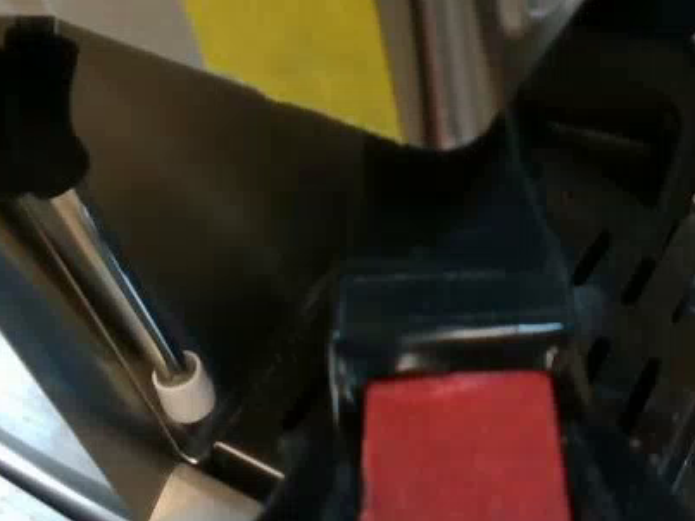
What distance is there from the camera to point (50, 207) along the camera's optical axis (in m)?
0.206

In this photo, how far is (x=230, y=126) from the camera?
251 millimetres

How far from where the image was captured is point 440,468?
97 mm

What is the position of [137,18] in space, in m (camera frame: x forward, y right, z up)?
(0.113, -0.022, 0.026)

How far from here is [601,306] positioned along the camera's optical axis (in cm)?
29.2

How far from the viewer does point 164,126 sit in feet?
0.755

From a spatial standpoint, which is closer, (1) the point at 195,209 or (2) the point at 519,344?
(2) the point at 519,344

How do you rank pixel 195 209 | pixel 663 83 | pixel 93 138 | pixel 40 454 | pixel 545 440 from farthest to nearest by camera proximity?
pixel 40 454 > pixel 195 209 > pixel 93 138 > pixel 663 83 > pixel 545 440

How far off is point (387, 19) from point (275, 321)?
210 millimetres

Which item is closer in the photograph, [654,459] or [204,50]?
[204,50]

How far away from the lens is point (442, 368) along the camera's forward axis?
0.335 feet

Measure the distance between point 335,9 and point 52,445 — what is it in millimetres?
228

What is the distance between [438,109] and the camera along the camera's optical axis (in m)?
0.100

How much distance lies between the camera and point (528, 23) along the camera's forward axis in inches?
4.04

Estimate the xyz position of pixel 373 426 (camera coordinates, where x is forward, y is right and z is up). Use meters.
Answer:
(0.100, 0.002, -0.016)

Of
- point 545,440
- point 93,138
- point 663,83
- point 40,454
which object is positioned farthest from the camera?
point 40,454

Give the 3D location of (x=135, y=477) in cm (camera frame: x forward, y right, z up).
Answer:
(27.0, -5.3, -5.5)

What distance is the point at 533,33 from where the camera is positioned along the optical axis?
10.4cm

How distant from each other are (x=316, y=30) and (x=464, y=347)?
33 mm

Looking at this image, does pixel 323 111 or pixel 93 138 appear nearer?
pixel 323 111

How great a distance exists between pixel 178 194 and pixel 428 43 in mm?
154

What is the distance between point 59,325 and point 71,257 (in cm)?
1.9

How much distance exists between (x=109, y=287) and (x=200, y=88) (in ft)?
0.159
